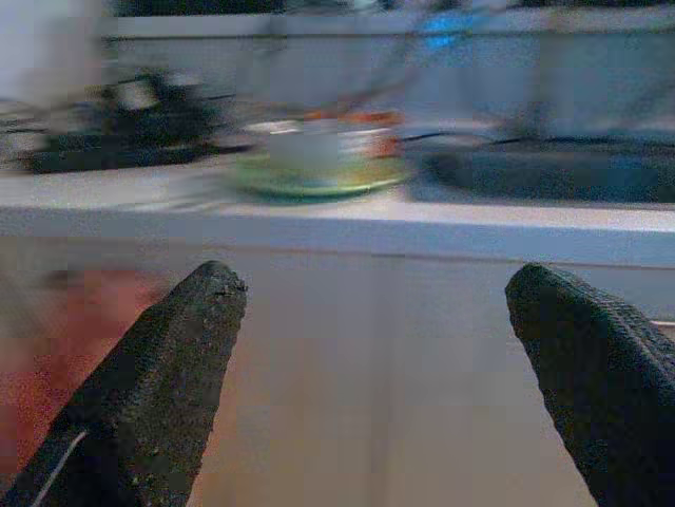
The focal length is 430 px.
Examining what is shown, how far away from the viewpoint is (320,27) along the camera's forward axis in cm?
80.1

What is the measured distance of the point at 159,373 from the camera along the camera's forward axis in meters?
0.064

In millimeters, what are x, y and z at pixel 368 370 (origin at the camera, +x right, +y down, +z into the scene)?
(33, 129, 480)

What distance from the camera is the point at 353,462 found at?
54.6 cm

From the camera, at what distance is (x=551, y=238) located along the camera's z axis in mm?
380

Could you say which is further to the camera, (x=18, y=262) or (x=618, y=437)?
(x=18, y=262)

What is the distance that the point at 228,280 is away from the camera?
3.76 inches

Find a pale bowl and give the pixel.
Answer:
[317,149]

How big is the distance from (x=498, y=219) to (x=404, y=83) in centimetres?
51.7

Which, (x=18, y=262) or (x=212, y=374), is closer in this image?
(x=212, y=374)

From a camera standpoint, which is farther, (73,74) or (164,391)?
(73,74)

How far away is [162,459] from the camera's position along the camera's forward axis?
2.54 inches

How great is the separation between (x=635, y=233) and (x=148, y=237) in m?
0.456

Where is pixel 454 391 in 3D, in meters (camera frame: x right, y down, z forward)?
(0.126, 0.151, 0.473)

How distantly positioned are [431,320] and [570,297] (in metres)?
0.369

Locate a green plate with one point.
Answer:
[317,176]

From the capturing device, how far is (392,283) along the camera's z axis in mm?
427

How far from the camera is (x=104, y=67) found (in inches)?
34.32

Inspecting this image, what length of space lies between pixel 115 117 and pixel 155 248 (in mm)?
491
